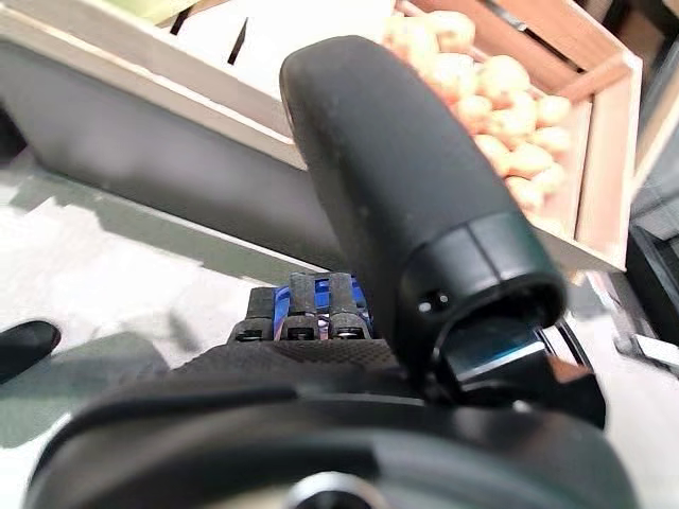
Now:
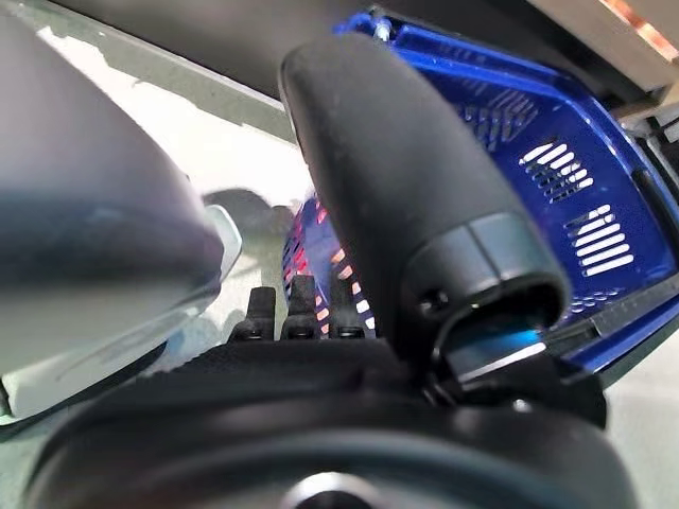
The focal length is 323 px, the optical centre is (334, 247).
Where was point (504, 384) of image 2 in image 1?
on the gripper
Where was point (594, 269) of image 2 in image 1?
hidden
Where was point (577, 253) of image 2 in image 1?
hidden
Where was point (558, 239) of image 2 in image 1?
hidden
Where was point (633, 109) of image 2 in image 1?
hidden
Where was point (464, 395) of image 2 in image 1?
on the gripper
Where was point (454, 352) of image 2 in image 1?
on the gripper
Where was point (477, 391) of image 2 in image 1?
on the gripper
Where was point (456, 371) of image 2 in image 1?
on the gripper
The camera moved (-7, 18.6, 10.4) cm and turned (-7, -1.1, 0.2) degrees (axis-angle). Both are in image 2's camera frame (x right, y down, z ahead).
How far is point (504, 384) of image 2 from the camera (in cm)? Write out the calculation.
Match in image 1: it moves with the camera, so can't triangulate
Estimated depth ~ 5.5 cm
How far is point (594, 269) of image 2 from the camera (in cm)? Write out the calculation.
Match in image 1: hidden, so can't triangulate
Estimated depth ~ 44.0 cm
